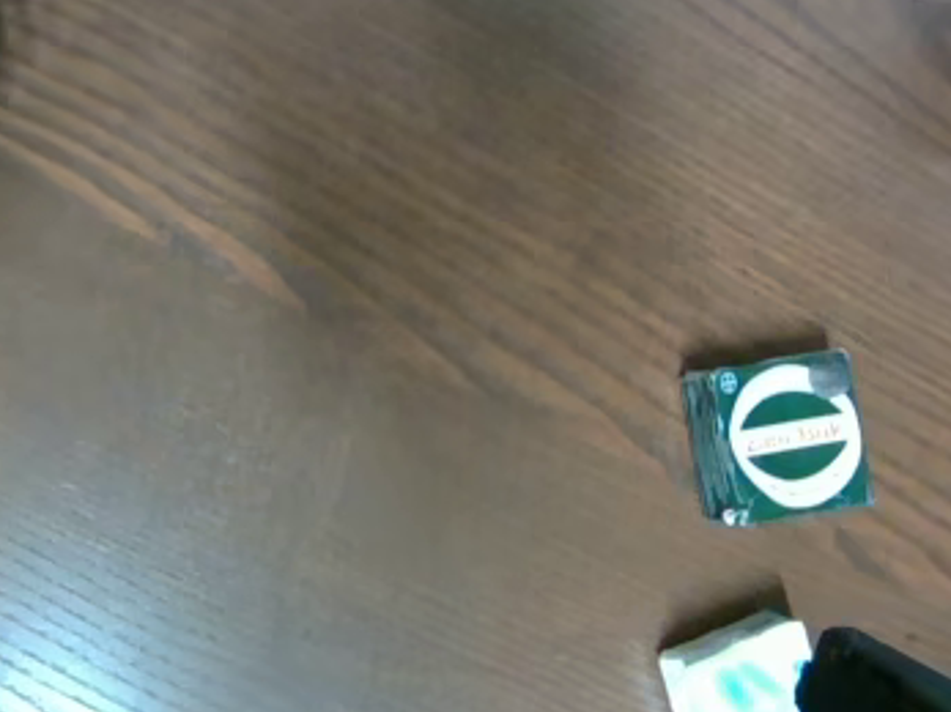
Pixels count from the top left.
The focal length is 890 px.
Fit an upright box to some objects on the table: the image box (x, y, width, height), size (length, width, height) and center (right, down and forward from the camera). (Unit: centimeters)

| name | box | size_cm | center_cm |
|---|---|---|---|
| small green box | [682, 351, 192, 175] | [6.5, 6.2, 2.7] | [11.7, 3.4, 37.6] |

